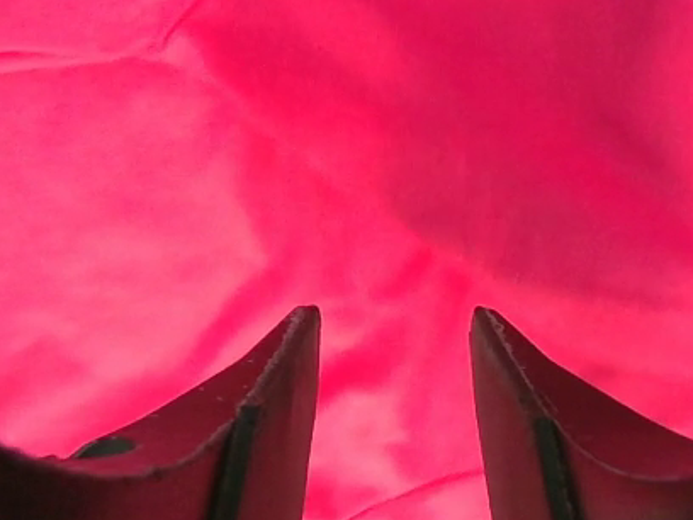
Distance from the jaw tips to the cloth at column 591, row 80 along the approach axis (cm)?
About 4.4cm.
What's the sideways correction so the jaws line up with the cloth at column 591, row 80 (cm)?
Right: 4.6cm.
